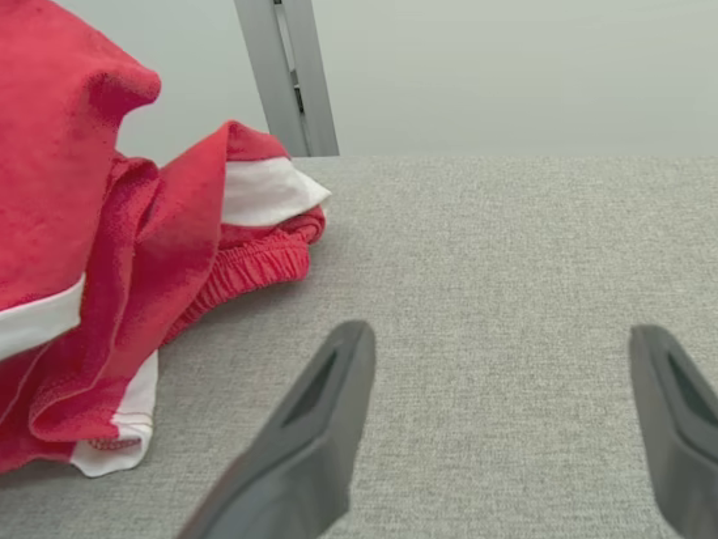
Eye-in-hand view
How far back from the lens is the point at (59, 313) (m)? 0.216 m
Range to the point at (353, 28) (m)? 0.709 m
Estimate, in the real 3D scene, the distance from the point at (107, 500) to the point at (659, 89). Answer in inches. 26.7 in
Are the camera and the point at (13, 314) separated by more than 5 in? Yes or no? Yes
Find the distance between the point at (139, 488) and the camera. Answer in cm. 23.3 cm
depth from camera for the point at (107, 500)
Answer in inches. 9.1 in
